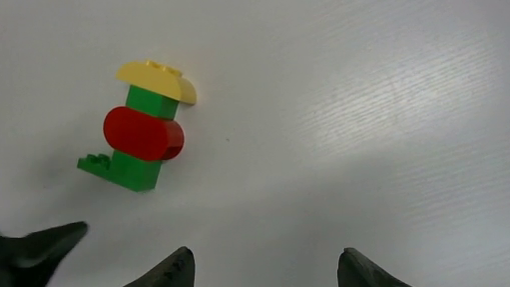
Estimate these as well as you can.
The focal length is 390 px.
Q: Is the red lego at (143, 134) thinner than 21 millimeters across? Answer in JSON.
A: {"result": false}
Q: Does the green lego at (122, 169) need to move down or up in the image so that it reaches the yellow lego at (157, 79)? Answer in JSON.
A: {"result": "up"}
Q: Determine whether the green lego at (122, 169) must move left or right to become horizontally centred in the image. Answer in JSON.
A: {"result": "right"}
Q: Tell me which way the red lego at (143, 134) should move sideways to be centred in the frame. Answer in JSON.
A: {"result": "right"}
